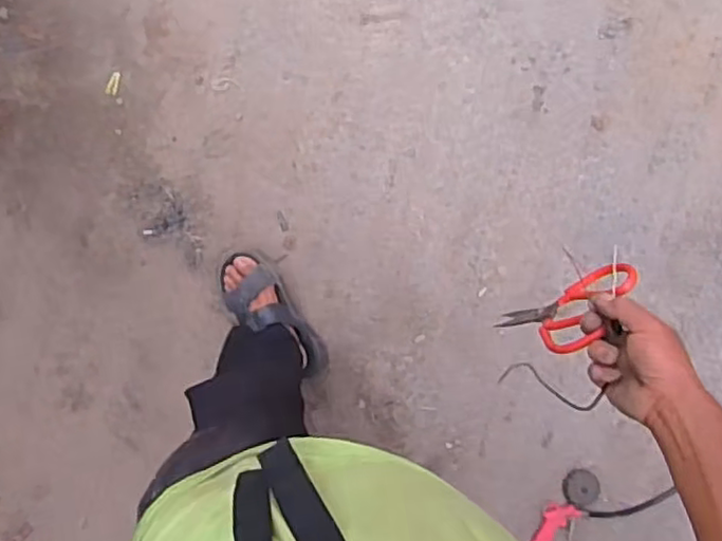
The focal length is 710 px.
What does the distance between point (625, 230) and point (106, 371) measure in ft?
3.671

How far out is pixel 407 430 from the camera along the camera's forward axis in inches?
57.96

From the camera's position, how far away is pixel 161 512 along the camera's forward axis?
0.674 metres

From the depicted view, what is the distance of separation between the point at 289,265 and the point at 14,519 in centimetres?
74.6

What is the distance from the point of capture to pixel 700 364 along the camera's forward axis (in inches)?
61.26

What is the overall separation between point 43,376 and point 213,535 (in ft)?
3.247

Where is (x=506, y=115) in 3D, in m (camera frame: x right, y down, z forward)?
(0.304, -0.320, 1.495)

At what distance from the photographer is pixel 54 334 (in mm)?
1424

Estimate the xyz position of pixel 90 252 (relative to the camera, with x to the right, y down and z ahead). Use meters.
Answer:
(-0.532, -0.035, 1.427)

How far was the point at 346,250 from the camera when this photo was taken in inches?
57.89

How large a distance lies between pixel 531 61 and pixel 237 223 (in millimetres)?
692

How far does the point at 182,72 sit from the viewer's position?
4.730ft

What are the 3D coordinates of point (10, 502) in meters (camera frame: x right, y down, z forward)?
(-0.699, 0.464, 1.423)

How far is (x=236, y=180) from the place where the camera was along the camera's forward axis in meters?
1.455

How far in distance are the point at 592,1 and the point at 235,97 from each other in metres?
0.764

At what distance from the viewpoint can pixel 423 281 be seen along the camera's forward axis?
148.7cm

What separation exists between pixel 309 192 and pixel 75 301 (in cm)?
50.9

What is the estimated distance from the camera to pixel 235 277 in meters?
1.364
